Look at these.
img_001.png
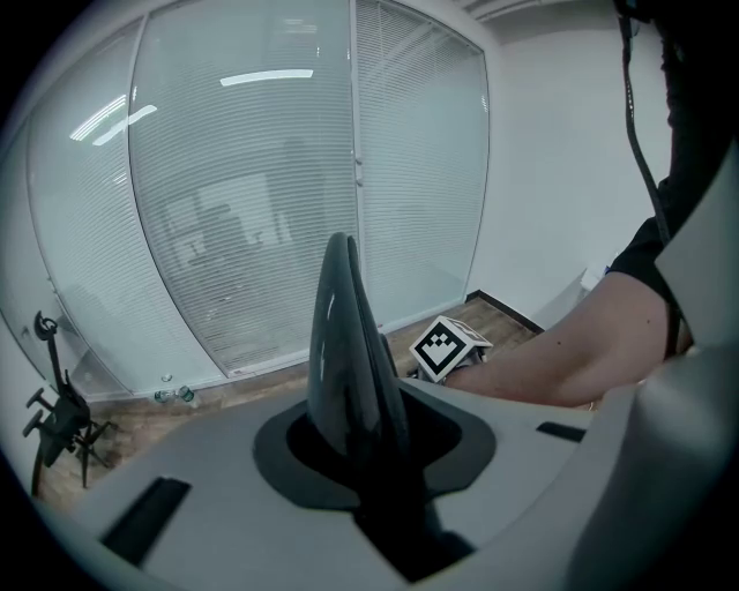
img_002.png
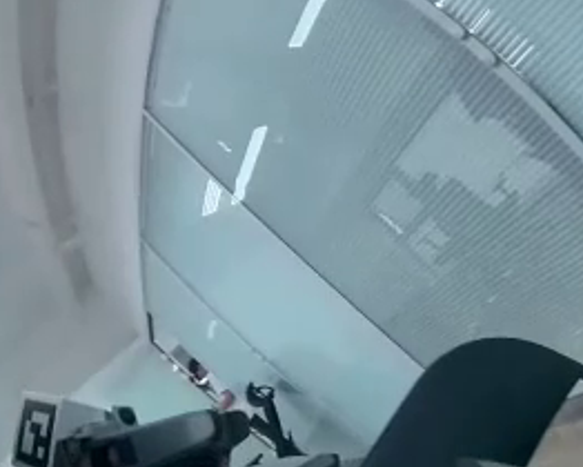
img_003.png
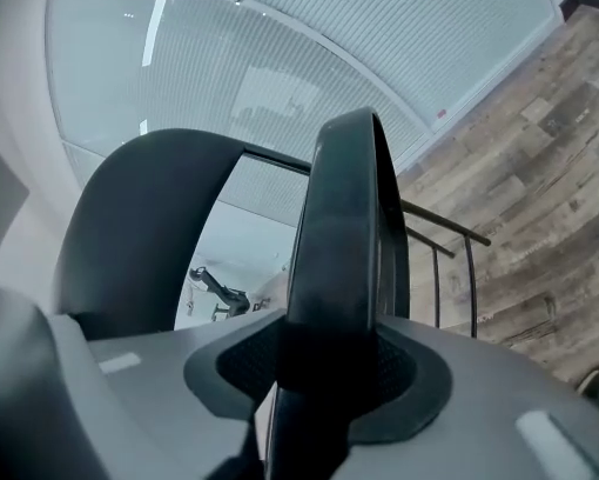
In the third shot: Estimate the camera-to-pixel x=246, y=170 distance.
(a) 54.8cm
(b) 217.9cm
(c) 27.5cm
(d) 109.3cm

(d)

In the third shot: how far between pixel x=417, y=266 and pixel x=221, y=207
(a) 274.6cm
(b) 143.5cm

(b)

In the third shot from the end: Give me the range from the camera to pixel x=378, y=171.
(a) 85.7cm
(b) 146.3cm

(a)

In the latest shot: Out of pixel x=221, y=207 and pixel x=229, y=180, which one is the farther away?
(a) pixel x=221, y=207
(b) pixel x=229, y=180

(a)

